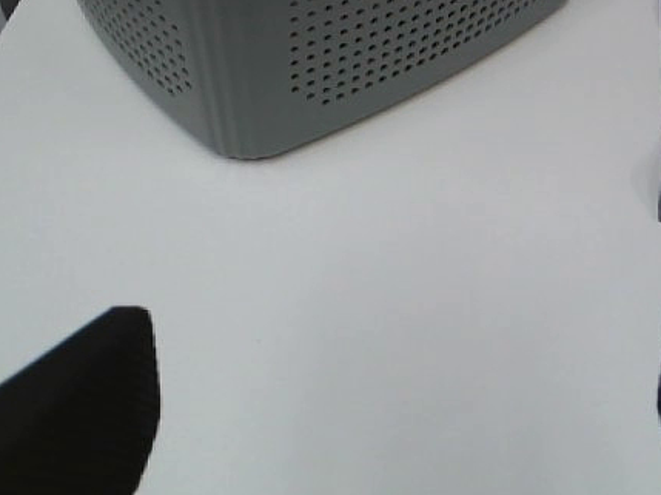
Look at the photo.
Test item: indicate whether the basket at (279, 2) is located left or right of the gripper.
Left
Up or down, and how much, to bring the fingers in line with the basket at (279, 2) in the wrist camera picture, in centimeters? Say it as you would aloud.
One centimetre up
how far ahead along the gripper direction is the basket at (279, 2)
I need it in centimeters. Say it as you would aloud.
Twenty-eight centimetres
